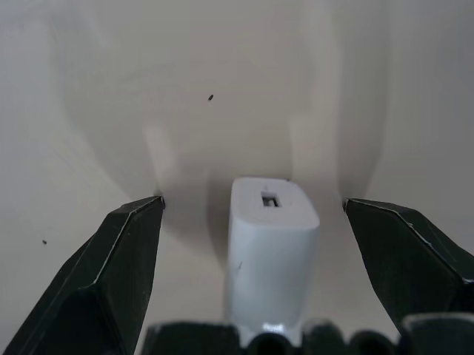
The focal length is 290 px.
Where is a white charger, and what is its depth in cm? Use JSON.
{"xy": [274, 225], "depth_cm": 7.3}
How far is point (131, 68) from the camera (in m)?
0.091
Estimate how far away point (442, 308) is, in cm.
6.2
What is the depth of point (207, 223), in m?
0.110
